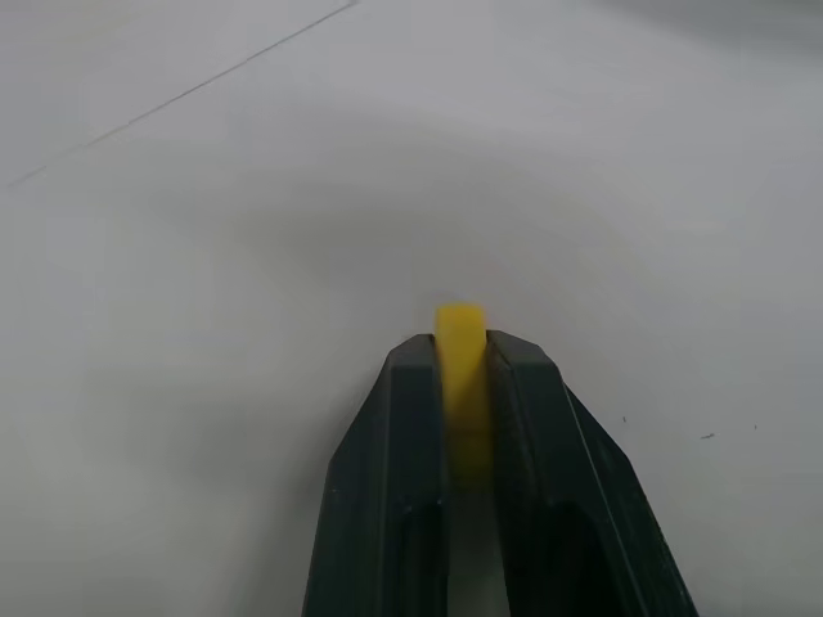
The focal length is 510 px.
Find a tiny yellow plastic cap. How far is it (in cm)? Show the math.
Location: (461, 337)
Edges: (458, 302), (469, 488)
Apparent span = √((469 - 458)² + (488 - 302)²) = 186 px
Real span ≈ 3.2 cm
Depth = focal length · real span / apparent span = 510 · 3.2 / 186 = 8.8 cm
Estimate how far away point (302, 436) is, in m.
0.09
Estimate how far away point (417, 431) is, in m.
0.07
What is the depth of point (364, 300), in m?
0.11
